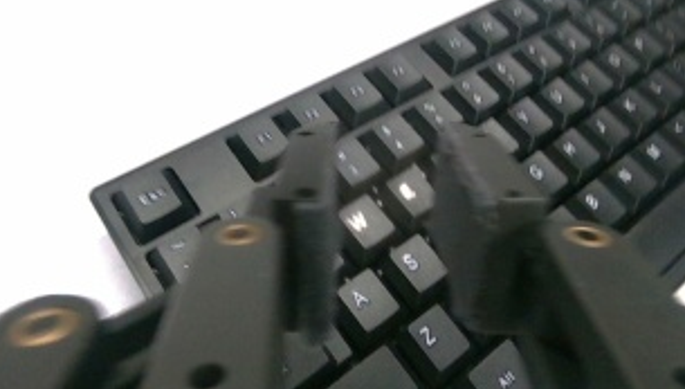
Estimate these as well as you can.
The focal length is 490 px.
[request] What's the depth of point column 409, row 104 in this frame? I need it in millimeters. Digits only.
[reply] 172
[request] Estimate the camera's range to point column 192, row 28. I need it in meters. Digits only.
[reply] 0.205
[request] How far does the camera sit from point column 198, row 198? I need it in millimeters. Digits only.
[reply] 144
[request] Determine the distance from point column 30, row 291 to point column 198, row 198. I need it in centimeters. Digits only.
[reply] 5.5
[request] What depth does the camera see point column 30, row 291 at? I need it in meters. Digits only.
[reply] 0.141
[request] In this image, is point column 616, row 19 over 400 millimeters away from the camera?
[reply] Nope
